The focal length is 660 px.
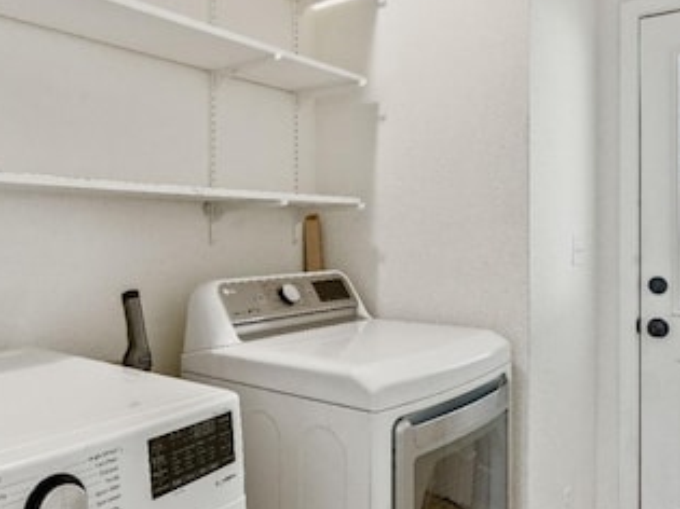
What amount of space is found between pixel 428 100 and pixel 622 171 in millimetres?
864

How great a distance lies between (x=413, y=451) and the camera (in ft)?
4.72

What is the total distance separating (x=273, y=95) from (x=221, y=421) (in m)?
1.46

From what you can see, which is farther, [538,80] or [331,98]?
[331,98]

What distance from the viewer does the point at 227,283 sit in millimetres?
1852

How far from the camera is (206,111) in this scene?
6.83ft

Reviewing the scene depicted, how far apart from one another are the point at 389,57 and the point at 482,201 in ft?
2.00

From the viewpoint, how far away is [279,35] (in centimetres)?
232

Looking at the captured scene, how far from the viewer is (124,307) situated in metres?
1.70

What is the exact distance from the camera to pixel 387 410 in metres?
1.39

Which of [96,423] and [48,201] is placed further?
[48,201]

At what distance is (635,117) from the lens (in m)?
2.46

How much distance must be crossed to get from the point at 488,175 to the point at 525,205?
153 millimetres

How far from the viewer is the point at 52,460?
877mm

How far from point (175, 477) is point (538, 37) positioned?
166 centimetres

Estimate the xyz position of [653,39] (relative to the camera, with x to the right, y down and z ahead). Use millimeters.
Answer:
(1156, -793, 2422)

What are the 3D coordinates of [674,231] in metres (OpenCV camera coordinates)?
(1.22, -0.08, 2.40)

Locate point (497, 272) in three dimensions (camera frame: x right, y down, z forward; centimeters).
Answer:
(48, 6, 201)

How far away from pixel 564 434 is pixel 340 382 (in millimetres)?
1154

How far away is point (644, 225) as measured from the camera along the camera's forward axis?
245 cm

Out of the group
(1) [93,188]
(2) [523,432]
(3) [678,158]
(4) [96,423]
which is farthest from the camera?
(3) [678,158]

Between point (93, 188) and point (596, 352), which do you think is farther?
point (596, 352)

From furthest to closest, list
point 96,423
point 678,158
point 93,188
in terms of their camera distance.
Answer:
point 678,158 → point 93,188 → point 96,423
